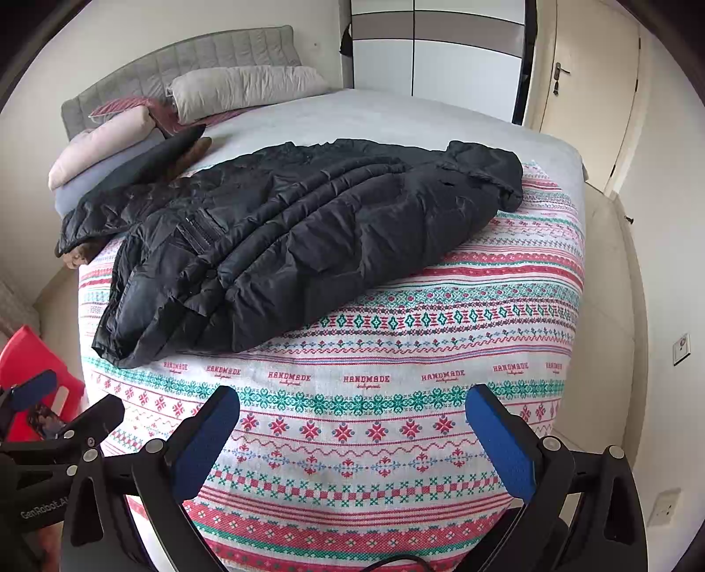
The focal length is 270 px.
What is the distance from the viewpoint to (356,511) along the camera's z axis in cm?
16.9

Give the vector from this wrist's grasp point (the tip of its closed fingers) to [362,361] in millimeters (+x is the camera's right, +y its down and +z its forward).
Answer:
(6, 14, 121)

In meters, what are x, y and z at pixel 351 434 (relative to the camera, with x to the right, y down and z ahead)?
(-0.003, 0.107, 0.210)

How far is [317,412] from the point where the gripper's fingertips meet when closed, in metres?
0.114

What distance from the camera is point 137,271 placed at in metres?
0.216

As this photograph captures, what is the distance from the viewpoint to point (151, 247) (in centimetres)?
31.7

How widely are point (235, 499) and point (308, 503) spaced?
6.3cm

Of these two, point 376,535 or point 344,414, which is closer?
point 376,535

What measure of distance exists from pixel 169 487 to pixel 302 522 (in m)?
0.164

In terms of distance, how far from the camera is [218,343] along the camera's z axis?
0.746 ft

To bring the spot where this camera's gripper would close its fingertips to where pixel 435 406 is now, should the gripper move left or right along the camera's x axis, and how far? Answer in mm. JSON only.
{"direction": "right", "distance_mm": 69}

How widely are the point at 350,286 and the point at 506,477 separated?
0.215 m

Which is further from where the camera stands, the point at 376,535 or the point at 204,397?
the point at 204,397

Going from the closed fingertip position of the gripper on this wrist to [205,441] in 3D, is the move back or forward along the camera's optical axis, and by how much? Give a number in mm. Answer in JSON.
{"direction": "back", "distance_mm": 51}

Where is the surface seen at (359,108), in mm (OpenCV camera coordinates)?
(21, -872, 970)

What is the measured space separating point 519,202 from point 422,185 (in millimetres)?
243

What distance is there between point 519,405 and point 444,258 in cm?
19.9

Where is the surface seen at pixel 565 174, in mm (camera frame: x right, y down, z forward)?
(651, -408, 579)

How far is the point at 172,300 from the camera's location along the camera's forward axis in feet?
0.667

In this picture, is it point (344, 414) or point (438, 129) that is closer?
point (344, 414)

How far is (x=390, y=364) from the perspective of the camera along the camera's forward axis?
0.811 feet

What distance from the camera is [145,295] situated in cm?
21.1

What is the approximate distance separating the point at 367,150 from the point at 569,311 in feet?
1.678

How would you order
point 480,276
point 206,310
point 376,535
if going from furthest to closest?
point 480,276, point 206,310, point 376,535

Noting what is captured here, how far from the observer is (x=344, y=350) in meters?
0.259

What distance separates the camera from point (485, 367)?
23.8 centimetres

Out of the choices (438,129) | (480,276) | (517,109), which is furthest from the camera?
(517,109)
